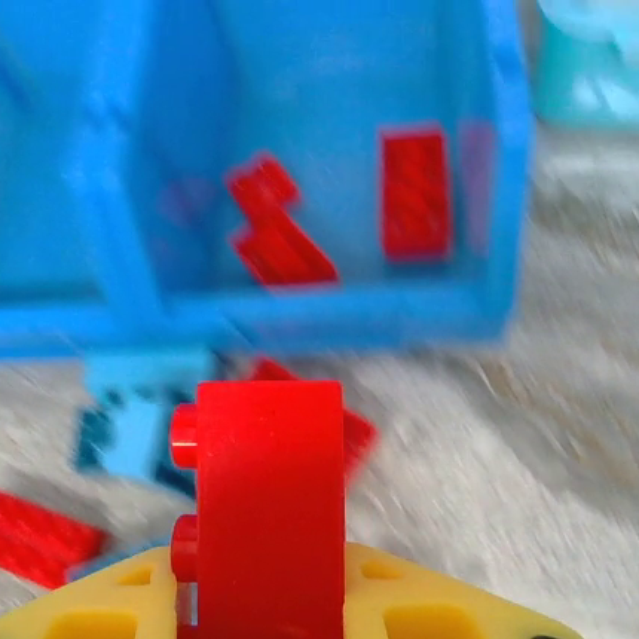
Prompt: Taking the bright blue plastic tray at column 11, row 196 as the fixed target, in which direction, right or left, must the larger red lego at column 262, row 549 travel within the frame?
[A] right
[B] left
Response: [B] left

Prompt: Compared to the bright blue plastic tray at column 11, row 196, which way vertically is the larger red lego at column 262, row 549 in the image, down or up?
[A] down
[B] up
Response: [A] down

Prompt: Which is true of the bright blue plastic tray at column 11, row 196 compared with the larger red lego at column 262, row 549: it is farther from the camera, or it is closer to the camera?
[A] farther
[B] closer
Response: [A] farther

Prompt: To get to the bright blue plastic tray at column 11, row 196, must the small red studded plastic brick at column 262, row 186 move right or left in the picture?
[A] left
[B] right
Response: [A] left

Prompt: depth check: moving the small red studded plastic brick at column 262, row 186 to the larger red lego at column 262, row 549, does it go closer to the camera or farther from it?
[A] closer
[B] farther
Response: [A] closer

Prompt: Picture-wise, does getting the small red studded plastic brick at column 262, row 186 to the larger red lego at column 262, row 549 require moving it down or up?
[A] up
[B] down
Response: [B] down

